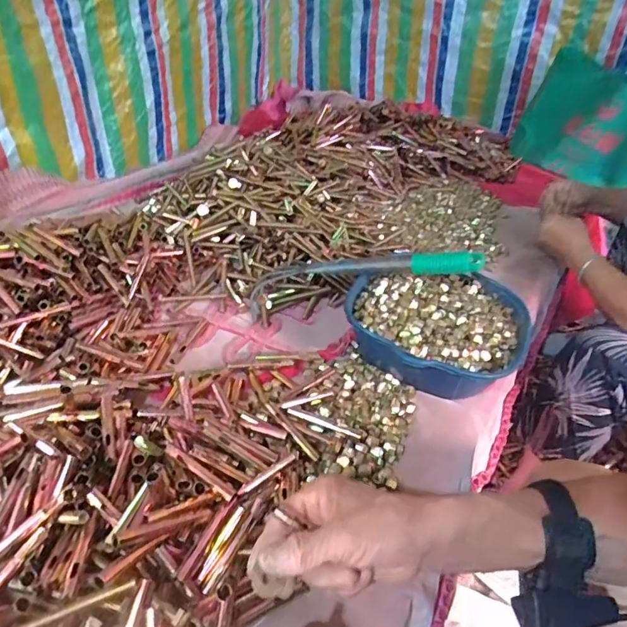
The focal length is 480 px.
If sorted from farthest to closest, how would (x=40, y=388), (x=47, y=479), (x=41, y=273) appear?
(x=41, y=273)
(x=40, y=388)
(x=47, y=479)

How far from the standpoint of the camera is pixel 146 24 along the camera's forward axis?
1.029 metres

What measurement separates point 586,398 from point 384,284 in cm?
37.8

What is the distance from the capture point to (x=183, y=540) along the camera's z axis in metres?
0.403

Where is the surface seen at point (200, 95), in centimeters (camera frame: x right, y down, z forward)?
(-29.8, -57.4, 125.5)

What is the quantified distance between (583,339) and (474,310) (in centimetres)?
22.8

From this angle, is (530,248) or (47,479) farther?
(530,248)

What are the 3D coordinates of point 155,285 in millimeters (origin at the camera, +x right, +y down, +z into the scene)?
(-242, -43, 731)

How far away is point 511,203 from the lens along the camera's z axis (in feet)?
3.711

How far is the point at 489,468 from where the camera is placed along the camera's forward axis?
0.676 metres

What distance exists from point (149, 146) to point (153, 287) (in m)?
0.603

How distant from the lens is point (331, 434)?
52.0 centimetres

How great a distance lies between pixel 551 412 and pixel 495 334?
0.256 m

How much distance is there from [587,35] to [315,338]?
114.5cm

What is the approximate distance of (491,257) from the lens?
89.8 centimetres

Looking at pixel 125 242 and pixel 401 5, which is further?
pixel 401 5

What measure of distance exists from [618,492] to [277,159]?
817 millimetres

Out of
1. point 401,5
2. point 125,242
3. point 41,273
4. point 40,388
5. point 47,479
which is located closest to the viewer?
point 47,479

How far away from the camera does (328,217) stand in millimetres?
861

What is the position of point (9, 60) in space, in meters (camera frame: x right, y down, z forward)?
(-0.541, -0.450, 0.847)

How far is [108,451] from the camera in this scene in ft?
1.523

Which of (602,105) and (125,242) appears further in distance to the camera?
(602,105)

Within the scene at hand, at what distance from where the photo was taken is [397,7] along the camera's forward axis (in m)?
1.197
